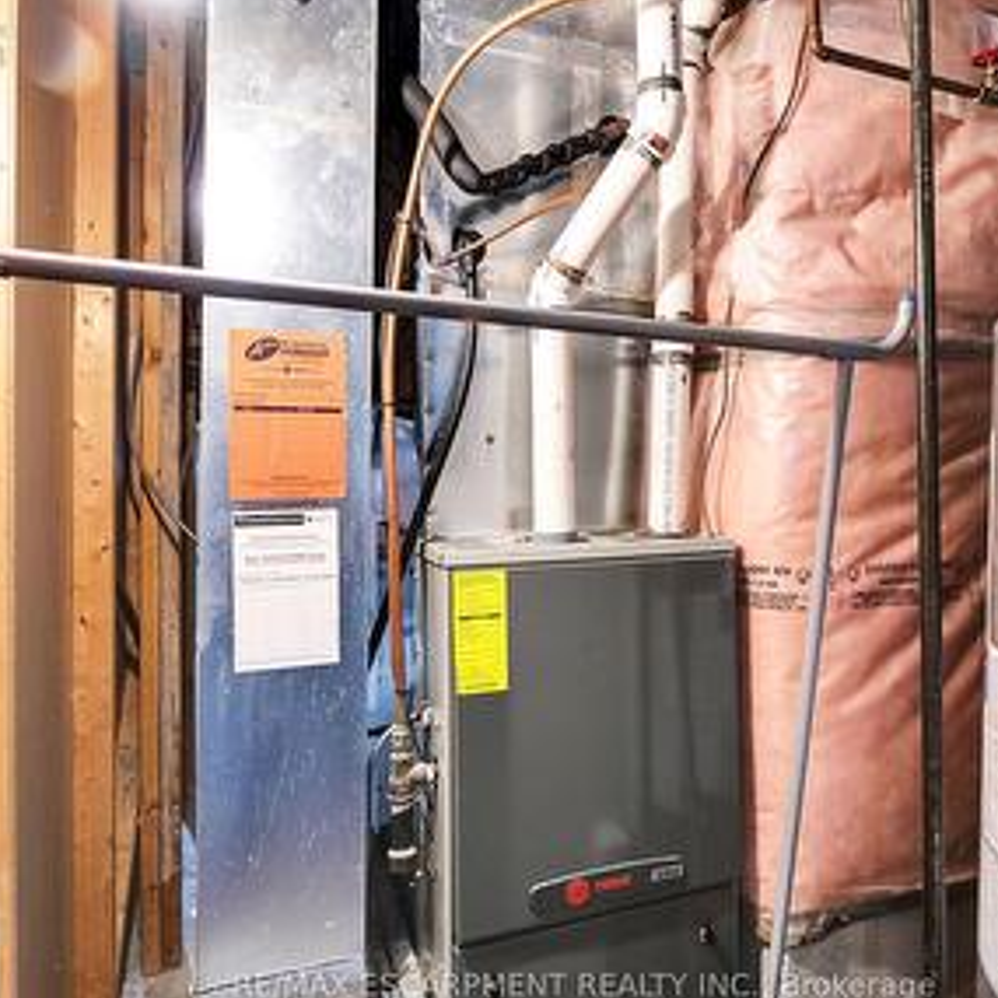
Tell me if the wooden stud at (166, 488) is wider than 63 mm. (yes/no) -> No
i need the depth for the black cable at (439, 435)
Give it in millimetres. -> Approx. 936 mm
